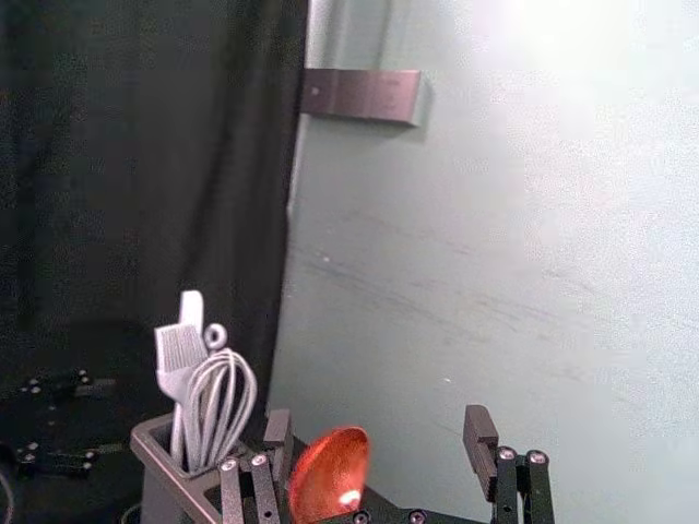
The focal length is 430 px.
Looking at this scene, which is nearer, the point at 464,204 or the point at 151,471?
the point at 151,471

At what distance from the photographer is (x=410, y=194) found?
32.29 inches

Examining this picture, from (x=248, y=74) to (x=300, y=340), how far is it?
588 mm

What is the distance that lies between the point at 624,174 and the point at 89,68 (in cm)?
83.7

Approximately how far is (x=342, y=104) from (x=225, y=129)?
24.0 cm

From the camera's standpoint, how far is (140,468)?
502 millimetres

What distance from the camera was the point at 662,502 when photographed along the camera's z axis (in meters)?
0.63

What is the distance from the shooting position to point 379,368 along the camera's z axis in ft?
2.93

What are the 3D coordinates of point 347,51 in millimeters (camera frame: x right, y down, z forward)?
(-2, -432, 874)

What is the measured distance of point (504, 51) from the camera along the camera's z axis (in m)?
0.70

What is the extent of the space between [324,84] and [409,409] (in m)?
0.68

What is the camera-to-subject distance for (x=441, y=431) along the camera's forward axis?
82.2 centimetres

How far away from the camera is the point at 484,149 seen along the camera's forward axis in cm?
73.1

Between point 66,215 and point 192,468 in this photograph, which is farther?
point 66,215

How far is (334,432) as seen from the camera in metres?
0.25

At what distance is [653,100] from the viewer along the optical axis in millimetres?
591

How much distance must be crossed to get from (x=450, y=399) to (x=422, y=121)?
0.52m

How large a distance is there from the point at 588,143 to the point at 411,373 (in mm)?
509

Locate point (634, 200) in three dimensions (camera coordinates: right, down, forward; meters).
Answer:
(0.410, -0.090, 0.614)

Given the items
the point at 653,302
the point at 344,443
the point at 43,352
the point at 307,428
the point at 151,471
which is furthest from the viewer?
the point at 307,428

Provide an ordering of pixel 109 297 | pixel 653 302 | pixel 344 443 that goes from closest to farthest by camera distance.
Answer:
pixel 344 443 < pixel 653 302 < pixel 109 297

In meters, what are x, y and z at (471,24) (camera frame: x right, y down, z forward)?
(0.207, -0.405, 0.723)

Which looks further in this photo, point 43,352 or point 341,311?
point 341,311
